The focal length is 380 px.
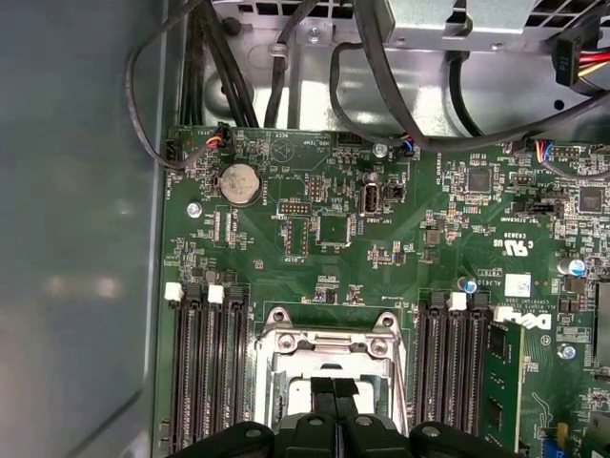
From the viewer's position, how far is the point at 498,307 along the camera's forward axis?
17.2cm

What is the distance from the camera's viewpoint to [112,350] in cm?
15.7

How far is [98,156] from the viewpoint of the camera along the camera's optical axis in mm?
140

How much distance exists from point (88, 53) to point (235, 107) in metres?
0.09

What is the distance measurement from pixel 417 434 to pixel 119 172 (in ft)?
0.47

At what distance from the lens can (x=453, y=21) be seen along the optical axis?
0.11 meters

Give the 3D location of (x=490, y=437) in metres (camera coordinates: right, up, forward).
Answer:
(0.088, -0.097, 0.177)

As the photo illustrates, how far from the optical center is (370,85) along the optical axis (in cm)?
20.9

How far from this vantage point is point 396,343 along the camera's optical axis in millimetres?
189

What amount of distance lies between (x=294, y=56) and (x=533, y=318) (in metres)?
0.19

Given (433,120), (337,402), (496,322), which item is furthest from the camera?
(433,120)

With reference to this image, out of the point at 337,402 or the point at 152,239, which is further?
the point at 152,239

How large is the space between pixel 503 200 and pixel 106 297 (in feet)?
0.63

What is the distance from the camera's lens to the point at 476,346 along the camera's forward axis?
18.8 centimetres

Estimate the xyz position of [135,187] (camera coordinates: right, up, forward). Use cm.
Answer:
(-7.7, 2.1, 17.0)

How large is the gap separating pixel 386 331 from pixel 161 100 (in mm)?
163

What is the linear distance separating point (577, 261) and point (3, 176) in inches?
9.11

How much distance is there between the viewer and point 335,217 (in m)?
0.20

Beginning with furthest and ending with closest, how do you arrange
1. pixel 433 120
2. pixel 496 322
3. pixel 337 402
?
pixel 433 120 → pixel 496 322 → pixel 337 402

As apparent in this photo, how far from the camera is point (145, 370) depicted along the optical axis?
7.37 inches

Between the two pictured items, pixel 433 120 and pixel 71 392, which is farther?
pixel 433 120

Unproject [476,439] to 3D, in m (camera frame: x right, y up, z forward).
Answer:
(0.044, -0.053, 0.096)

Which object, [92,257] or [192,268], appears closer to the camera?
[92,257]
